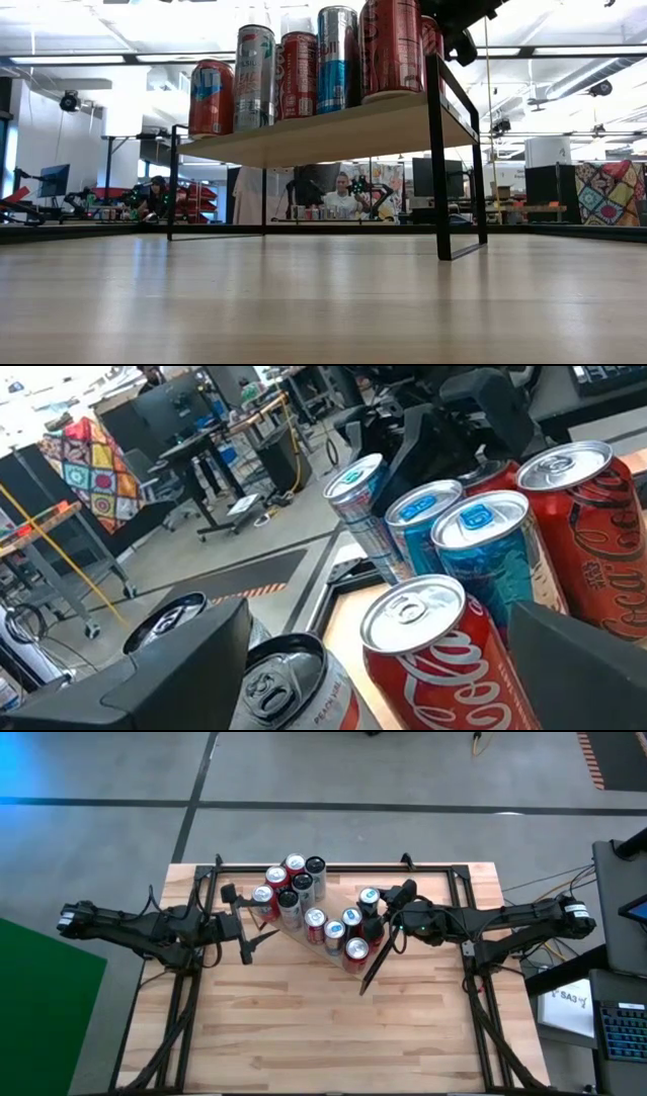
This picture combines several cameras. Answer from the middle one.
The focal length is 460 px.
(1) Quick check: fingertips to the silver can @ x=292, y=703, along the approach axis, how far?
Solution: ~2.9 centimetres
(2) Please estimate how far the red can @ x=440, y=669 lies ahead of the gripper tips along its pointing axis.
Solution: ~6.8 centimetres
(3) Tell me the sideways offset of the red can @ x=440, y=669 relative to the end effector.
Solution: right: 3.3 centimetres
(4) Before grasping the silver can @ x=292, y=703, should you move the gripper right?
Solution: nope
